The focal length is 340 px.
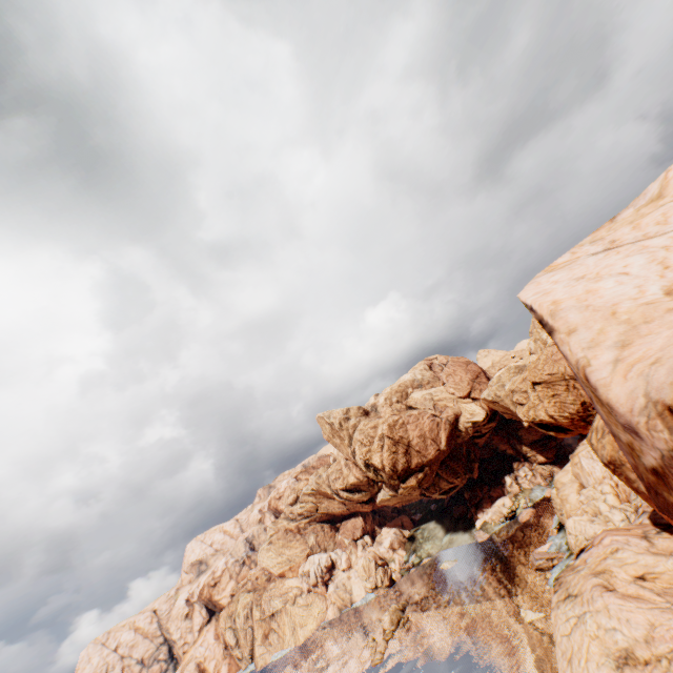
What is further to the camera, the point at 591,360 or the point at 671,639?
the point at 671,639

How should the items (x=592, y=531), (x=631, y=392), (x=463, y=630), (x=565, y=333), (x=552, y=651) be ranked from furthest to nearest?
(x=463, y=630) → (x=592, y=531) → (x=552, y=651) → (x=565, y=333) → (x=631, y=392)

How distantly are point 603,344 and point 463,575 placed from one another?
77.5m

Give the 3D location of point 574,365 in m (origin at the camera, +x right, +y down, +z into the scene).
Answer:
(5.44, 0.66, 7.69)

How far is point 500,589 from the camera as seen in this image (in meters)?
54.1

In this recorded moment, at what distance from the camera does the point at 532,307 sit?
9812 mm

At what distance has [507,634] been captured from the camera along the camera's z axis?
143ft

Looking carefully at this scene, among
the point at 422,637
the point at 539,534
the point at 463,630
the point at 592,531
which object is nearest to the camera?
the point at 592,531

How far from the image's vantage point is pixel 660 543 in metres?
17.3

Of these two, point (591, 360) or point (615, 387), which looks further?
point (591, 360)

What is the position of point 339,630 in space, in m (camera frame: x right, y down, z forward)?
(0.61, 68.02, 77.88)

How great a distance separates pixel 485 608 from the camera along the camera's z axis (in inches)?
2039

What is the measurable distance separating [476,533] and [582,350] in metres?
89.3

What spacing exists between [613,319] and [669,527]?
20.6 metres

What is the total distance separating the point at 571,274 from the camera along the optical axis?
10078 mm

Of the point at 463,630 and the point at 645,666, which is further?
the point at 463,630

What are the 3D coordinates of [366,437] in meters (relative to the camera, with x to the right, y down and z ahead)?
(7.02, 23.79, 78.88)

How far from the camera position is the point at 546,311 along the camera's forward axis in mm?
8977

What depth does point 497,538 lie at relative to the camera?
237 ft

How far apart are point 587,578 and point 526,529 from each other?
63.8m

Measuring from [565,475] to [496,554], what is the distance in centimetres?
2279

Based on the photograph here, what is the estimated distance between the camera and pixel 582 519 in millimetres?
46156

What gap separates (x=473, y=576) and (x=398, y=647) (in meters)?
18.3
